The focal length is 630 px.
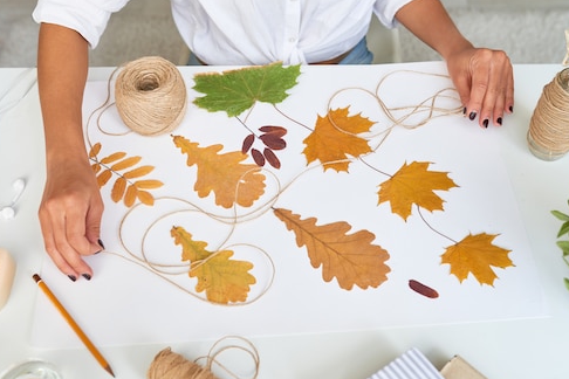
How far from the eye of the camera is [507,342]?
2.28 feet

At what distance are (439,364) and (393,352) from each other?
0.05 meters

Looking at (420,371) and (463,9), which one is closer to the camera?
(420,371)

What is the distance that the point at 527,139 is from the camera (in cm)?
85

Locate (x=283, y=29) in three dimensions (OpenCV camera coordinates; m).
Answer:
(0.00, -0.25, 1.00)

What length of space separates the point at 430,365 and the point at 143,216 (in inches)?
15.3

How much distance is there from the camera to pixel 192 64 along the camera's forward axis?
1.15 m

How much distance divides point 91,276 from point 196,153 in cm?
22

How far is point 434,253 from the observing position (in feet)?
2.46

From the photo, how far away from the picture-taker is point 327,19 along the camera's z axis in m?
1.02

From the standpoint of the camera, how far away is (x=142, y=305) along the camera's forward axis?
0.72 metres

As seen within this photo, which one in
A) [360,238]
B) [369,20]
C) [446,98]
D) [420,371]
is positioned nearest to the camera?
[420,371]

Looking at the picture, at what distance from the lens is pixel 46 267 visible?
2.48 feet

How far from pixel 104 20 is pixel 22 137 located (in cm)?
21

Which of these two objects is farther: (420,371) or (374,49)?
(374,49)

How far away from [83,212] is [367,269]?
35cm

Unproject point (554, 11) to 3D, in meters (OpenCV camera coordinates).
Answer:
(0.83, -0.55, 1.94)

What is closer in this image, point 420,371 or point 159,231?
point 420,371

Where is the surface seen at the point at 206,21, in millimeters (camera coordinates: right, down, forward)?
(-130, -280, 1048)

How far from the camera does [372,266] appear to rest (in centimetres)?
74

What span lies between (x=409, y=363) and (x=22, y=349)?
427 millimetres

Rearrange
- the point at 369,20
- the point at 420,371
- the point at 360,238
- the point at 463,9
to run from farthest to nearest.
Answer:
the point at 463,9 > the point at 369,20 > the point at 360,238 > the point at 420,371

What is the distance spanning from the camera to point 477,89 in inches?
34.2
